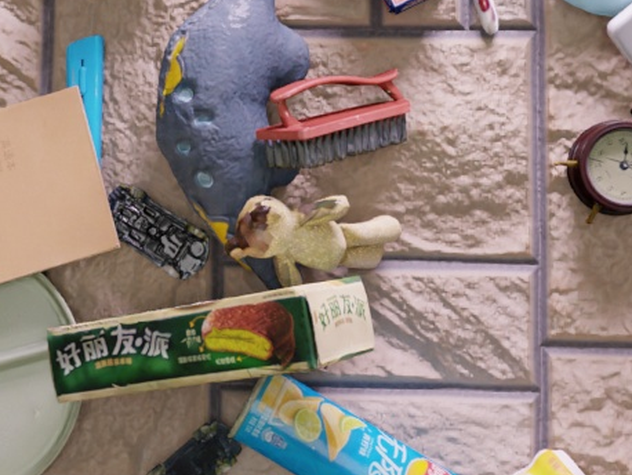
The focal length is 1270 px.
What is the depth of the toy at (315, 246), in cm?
104.3
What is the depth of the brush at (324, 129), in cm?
105.6
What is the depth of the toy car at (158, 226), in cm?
109.9
